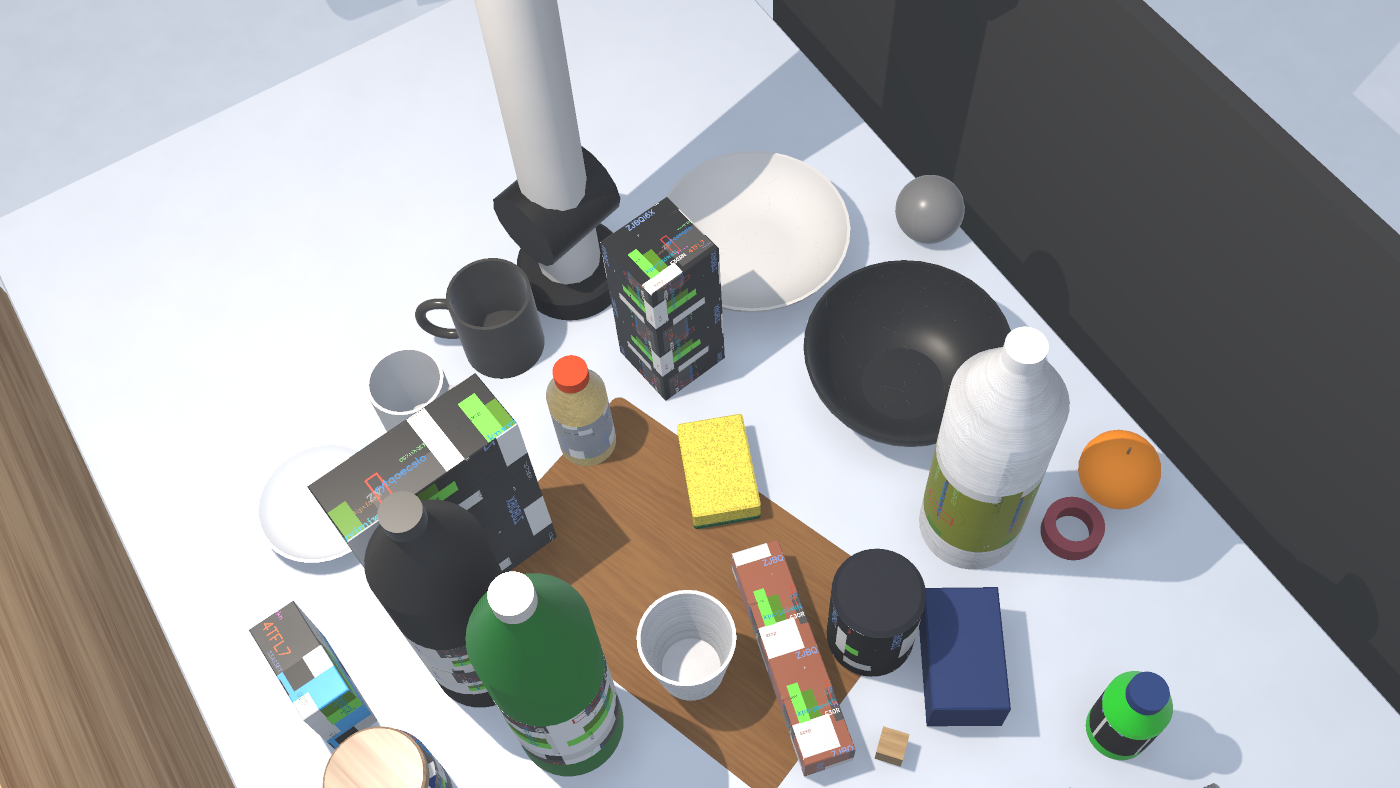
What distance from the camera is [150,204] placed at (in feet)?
4.711

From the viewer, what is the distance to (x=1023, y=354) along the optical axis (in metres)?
0.952

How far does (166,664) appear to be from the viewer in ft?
4.182

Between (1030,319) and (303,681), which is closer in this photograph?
(303,681)

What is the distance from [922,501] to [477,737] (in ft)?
1.411

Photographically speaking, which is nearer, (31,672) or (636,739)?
(31,672)

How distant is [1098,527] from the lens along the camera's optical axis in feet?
3.940

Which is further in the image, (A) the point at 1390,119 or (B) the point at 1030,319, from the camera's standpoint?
(A) the point at 1390,119

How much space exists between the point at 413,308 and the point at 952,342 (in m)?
0.523

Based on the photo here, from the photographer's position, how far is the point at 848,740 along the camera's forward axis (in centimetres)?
110.4

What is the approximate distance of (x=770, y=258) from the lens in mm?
1366

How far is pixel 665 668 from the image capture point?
117.3 centimetres

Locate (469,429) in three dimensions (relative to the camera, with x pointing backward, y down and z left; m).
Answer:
(-1.042, 0.027, 0.173)

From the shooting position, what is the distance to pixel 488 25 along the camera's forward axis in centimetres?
102.3

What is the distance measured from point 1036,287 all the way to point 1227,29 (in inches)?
41.24

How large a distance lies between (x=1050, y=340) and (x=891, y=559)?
33.4cm

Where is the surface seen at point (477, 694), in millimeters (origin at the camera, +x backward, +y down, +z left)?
(-1135, 246, 182)
